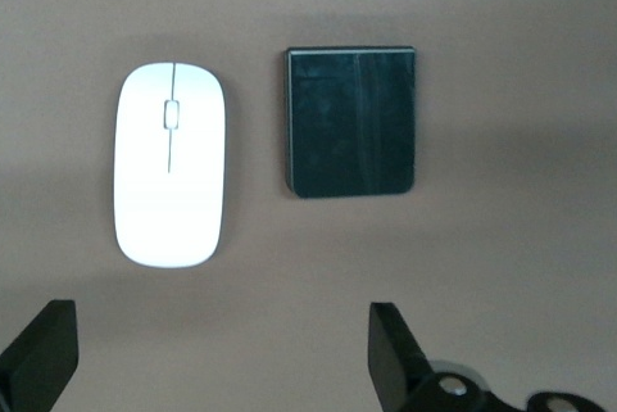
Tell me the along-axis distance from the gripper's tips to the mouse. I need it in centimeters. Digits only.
9.7
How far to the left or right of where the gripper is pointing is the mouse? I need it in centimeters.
left: 3.4
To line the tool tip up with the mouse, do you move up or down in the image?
up
